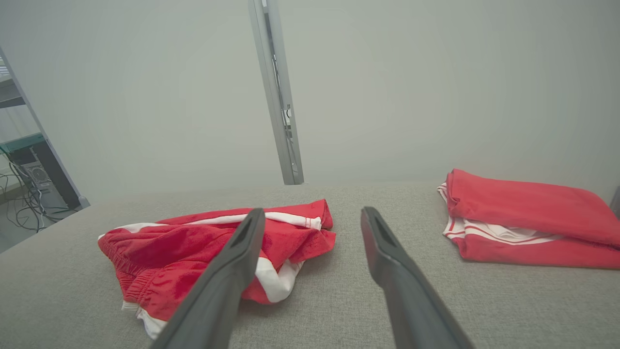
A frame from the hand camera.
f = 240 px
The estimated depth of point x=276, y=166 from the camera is 81.4 centimetres.
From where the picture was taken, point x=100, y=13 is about 67.7 centimetres away.
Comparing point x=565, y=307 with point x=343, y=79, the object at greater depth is point x=343, y=79.
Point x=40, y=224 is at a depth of 144.6 centimetres.
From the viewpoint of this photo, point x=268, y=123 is 75.1 centimetres away.
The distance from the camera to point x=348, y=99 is 68.2 centimetres.
